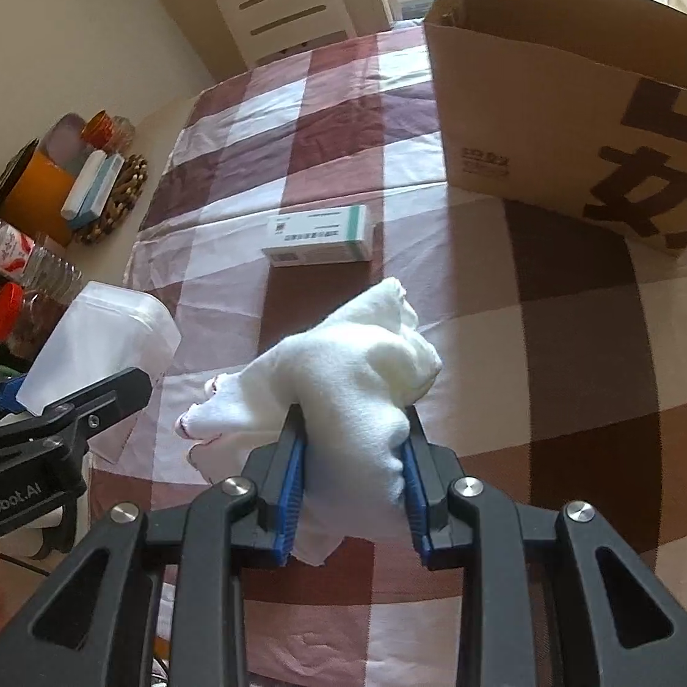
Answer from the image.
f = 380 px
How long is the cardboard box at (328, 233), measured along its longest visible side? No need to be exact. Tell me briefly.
I'd say 4in.

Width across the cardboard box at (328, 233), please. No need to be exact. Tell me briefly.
Probably around 2in.

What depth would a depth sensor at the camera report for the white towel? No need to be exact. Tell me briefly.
It's roughly 4in from the lens.

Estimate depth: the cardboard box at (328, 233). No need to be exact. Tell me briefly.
Maybe 12in.

